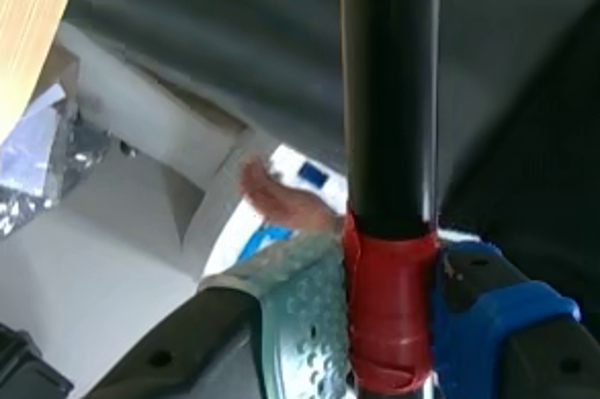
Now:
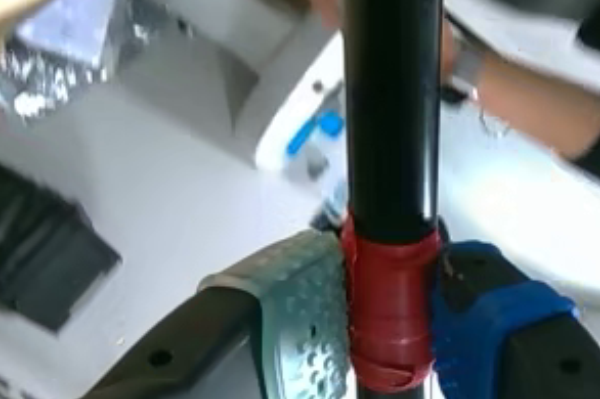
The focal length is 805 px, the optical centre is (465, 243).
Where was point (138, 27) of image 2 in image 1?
[80, 154]
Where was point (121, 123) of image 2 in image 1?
[68, 250]
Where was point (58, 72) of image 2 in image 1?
[1, 205]
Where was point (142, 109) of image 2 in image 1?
[88, 234]
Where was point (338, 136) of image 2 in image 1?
hidden
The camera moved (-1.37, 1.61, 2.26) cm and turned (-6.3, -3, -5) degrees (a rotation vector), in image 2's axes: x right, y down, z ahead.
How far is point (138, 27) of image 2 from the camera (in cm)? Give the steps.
In image 1: (80, 154)
Lens distortion: small
With the camera's turn undone = (80, 154) rotated by (6.3, 3, 5) degrees = (136, 35)
Shift in y = 35 - 27 = 8 px, too small to triangulate
Depth by eye ≈ 186.6 cm
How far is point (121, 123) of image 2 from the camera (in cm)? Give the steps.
In image 1: (68, 250)
Lens distortion: small
With the camera's turn undone = (68, 250) rotated by (6.3, 3, 5) degrees = (121, 130)
Shift in y = 130 - 123 = 7 px, too small to triangulate
Depth by eye ≈ 209.1 cm
